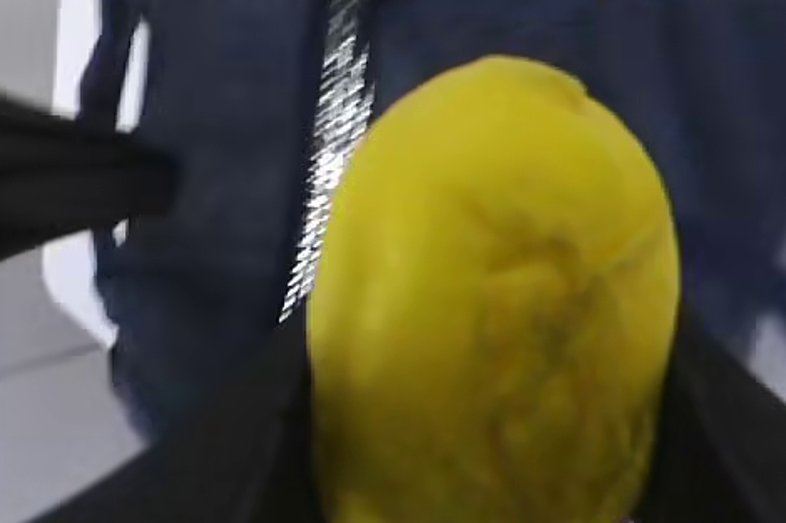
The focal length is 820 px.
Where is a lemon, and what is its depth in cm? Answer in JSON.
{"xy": [494, 303], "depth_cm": 8.8}
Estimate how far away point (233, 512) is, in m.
0.066
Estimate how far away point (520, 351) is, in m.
0.088
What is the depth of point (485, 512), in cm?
9.0
